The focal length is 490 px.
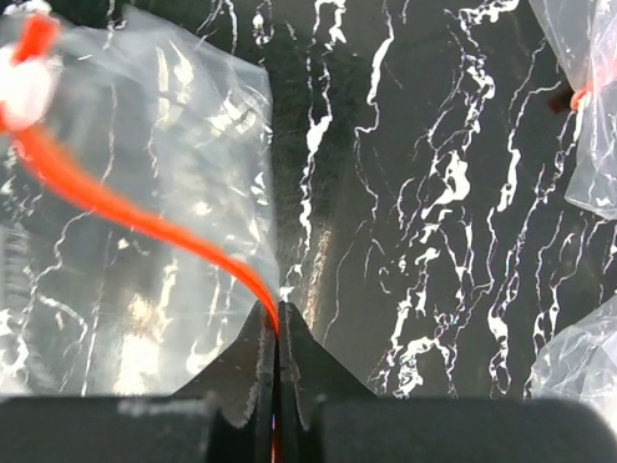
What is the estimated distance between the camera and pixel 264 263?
13.95 inches

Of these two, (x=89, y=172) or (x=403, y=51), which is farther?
(x=403, y=51)

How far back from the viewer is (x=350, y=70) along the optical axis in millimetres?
355

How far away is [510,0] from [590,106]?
0.12 metres

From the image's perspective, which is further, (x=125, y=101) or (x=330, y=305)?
(x=330, y=305)

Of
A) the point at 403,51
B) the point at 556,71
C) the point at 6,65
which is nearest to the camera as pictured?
the point at 6,65

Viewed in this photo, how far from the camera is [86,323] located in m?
0.32

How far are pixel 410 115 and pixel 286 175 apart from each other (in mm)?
108

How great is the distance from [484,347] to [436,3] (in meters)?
0.29

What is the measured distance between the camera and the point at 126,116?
0.30 m

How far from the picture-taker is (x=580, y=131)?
438 mm

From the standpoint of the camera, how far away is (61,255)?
0.30 metres

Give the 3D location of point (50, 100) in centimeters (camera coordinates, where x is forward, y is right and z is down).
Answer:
(28.1, -15.2, -7.7)

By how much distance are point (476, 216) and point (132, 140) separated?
0.28 meters

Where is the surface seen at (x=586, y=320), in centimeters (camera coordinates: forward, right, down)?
(44.5, 24.8, 7.9)

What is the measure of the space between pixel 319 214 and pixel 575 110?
247 millimetres

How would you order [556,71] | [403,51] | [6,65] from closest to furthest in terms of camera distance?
[6,65] → [403,51] → [556,71]

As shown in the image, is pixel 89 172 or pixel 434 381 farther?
pixel 434 381

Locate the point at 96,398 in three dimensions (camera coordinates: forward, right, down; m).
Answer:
(0.034, -0.015, 0.012)

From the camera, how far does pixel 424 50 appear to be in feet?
1.23

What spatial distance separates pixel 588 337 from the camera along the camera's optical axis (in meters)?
0.45

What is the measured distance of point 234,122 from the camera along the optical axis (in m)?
0.33
